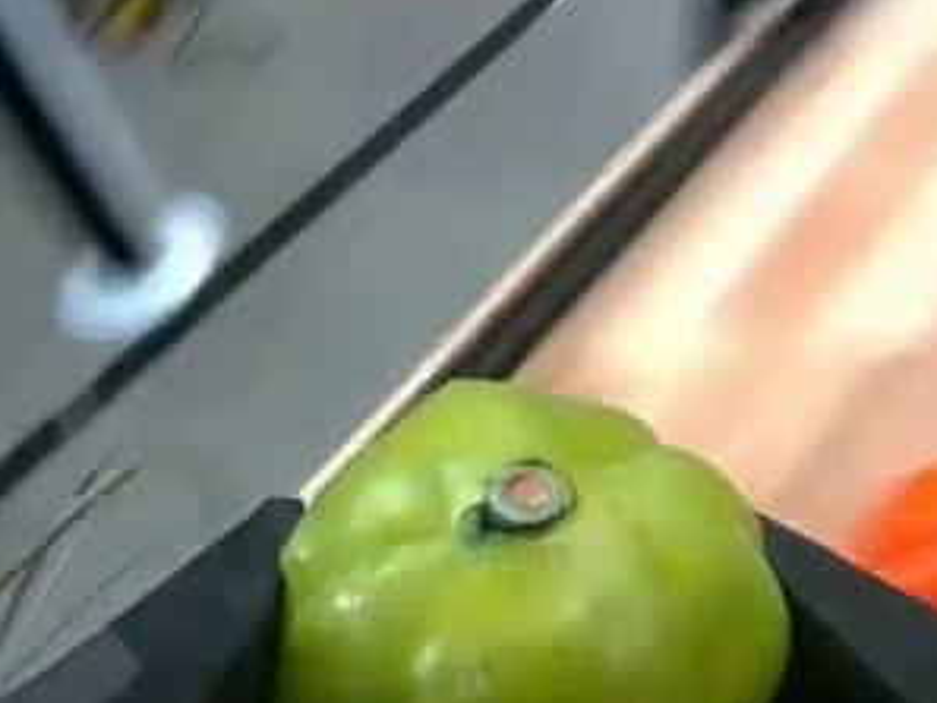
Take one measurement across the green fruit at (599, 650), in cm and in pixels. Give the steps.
Real span ~ 4.0 cm
Opposite edges: (282, 650), (790, 650)
Span in pixels = 790 - 282 = 508 px
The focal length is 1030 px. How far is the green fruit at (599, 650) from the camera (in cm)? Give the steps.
Depth = focal length * real span / span in pixels = 1030 * 4.0 / 508 = 8.1 cm
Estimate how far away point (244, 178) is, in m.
2.050
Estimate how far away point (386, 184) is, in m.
1.912
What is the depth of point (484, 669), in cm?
7.4
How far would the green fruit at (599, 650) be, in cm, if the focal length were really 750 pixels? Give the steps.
Depth = focal length * real span / span in pixels = 750 * 4.0 / 508 = 5.9 cm
